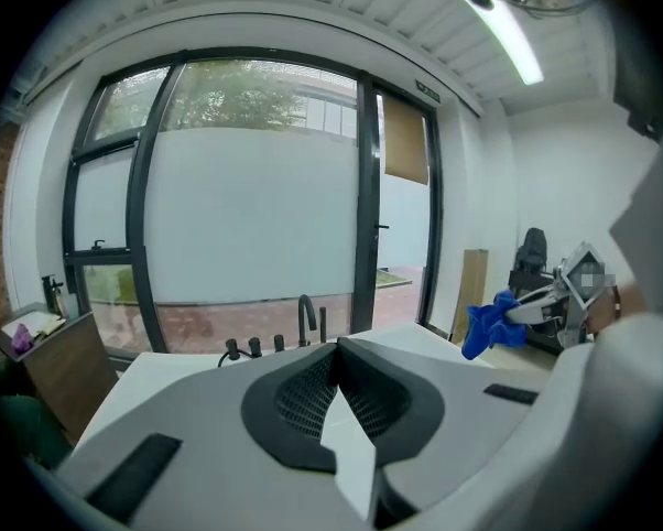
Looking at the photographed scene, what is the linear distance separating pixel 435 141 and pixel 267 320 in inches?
88.26

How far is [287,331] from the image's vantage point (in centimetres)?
112.9

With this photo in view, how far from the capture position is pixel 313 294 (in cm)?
115.2

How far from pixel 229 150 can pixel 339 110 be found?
33.77 inches

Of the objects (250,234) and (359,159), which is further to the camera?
(359,159)

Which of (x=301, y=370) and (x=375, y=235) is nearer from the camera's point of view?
(x=301, y=370)

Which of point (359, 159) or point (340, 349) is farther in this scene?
point (359, 159)

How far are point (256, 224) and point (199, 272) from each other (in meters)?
0.461

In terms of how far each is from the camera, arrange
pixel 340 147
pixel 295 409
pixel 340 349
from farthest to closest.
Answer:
1. pixel 340 147
2. pixel 340 349
3. pixel 295 409

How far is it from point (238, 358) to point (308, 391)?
2.269 ft

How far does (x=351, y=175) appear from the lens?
1.103 m

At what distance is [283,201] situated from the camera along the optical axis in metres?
0.972

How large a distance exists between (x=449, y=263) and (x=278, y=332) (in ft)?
5.263

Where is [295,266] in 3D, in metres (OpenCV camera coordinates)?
(-0.234, 0.004, 1.072)

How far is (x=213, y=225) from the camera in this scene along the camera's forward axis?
0.850m

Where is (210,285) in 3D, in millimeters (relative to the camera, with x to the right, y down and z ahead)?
(-747, 128, 898)

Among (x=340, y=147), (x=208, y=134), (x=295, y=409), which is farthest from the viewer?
(x=340, y=147)

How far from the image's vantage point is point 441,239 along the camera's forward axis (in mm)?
1446

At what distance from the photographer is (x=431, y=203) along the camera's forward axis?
55.01 inches

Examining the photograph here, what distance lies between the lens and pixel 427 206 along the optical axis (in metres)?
1.391

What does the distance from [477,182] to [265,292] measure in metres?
2.090

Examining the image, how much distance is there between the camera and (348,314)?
1.303m

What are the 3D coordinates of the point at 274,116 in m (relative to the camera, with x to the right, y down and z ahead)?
(-0.381, -0.994, 0.849)
